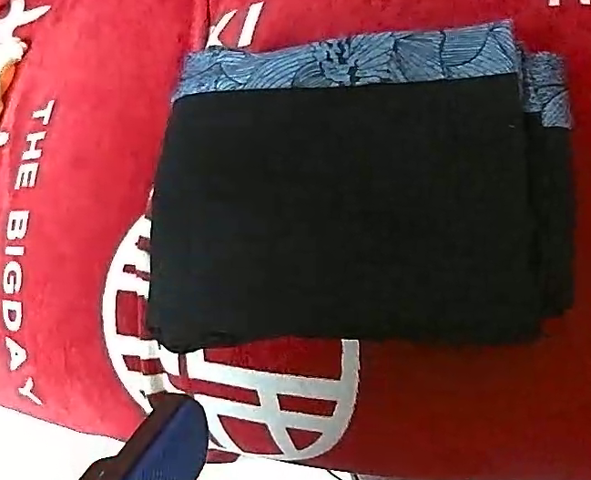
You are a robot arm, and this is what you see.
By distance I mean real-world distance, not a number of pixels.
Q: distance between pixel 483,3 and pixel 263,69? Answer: About 18.3 cm.
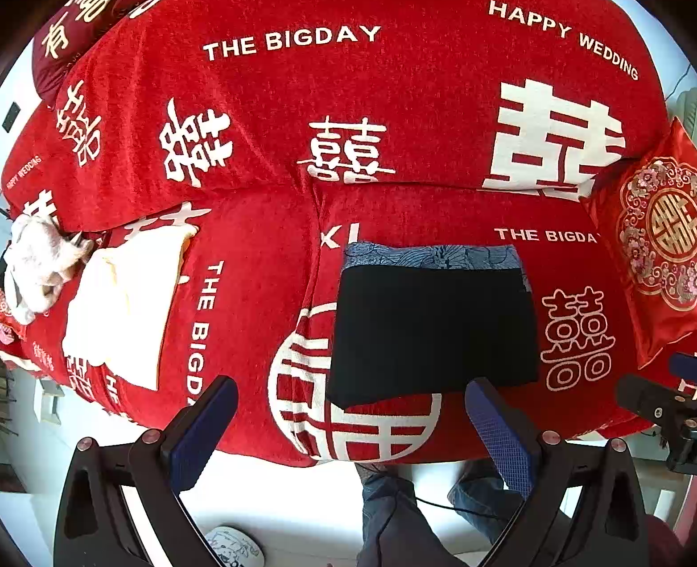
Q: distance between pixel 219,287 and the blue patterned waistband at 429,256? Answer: About 36.6 cm.
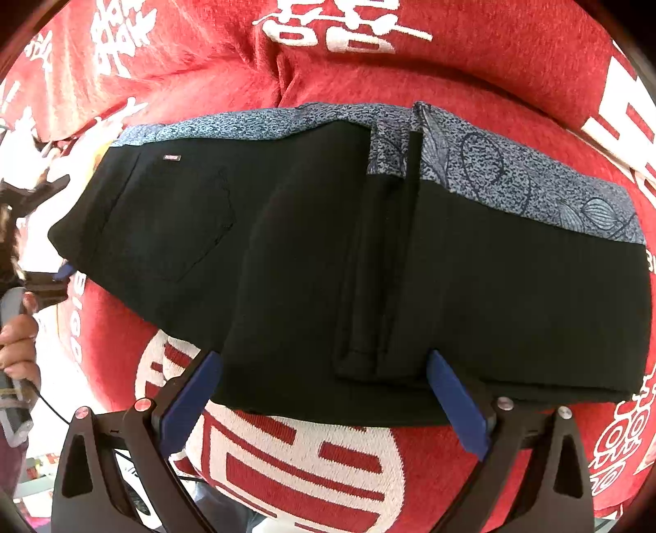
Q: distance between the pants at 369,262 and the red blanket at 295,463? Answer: About 12.7 cm.
